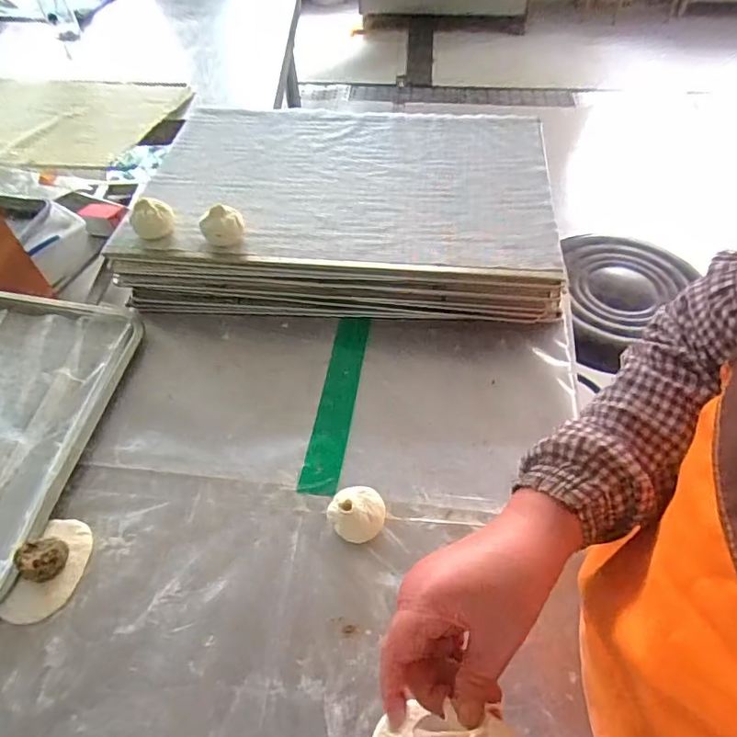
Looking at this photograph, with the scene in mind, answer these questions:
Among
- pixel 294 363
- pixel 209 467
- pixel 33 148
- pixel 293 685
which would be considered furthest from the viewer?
pixel 33 148

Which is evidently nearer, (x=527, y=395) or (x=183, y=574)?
(x=183, y=574)

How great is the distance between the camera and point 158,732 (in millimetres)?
437

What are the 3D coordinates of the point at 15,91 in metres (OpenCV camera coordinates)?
(-0.766, -0.601, 1.127)

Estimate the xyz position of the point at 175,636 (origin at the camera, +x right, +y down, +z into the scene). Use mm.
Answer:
(-179, 249, 483)

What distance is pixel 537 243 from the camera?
2.249 feet

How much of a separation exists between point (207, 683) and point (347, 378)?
357 mm

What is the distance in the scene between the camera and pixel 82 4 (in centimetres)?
149.5

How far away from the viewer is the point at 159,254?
2.246ft

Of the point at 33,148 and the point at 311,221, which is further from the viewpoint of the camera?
the point at 33,148

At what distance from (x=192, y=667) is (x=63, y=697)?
112 millimetres

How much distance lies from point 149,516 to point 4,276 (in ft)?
2.655

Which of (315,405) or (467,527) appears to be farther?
(315,405)

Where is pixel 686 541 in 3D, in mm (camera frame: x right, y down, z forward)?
(142, 77, 231)

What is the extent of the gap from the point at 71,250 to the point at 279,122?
1.126 meters

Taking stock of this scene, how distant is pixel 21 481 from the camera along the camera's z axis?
58.3 cm

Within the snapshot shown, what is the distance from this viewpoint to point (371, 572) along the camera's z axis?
1.678 ft

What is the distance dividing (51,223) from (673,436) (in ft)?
6.260

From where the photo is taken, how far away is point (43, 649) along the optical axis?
0.479 meters

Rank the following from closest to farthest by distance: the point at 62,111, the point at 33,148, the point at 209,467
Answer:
the point at 209,467 < the point at 33,148 < the point at 62,111

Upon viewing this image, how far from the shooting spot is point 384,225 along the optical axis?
71.7 centimetres

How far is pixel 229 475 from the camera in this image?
1.909ft

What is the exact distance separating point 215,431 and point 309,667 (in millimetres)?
280
